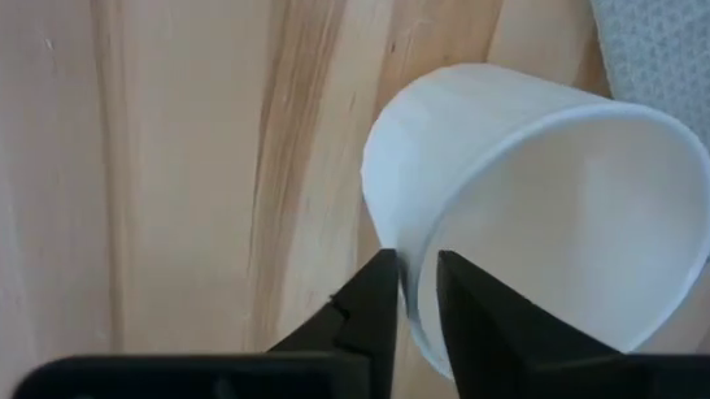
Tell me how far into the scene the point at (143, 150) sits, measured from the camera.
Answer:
16.3cm
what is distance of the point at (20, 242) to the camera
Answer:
17.0cm
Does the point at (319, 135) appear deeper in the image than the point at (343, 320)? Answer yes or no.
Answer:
yes
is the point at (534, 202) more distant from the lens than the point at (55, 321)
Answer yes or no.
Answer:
no
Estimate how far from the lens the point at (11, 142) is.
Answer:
15.5cm
